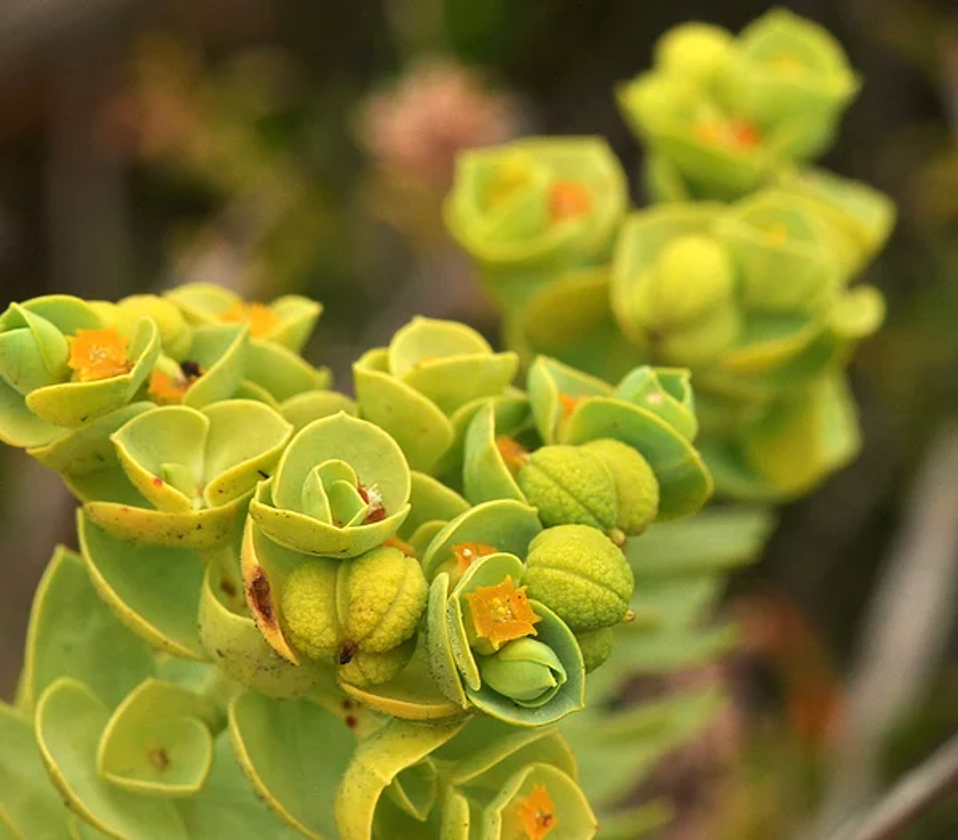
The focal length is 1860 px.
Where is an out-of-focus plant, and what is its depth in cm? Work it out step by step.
Position in the image: (700, 246)
Opposite edges: (623, 88), (839, 467)
Span in the image = sqrt((839 - 623)^2 + (467 - 88)^2) = 436 px
Physical span: about 1.9 cm
Depth = focal length * physical span / span in the image = 1860 * 1.9 / 436 = 8.1 cm
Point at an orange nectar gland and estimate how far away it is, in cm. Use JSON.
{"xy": [502, 612], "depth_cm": 5.7}
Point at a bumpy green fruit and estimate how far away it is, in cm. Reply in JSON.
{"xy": [355, 609], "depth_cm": 5.7}
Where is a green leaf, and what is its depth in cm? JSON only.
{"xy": [79, 637], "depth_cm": 6.7}
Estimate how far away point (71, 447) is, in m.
0.061
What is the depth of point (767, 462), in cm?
8.2
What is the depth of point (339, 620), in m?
0.058
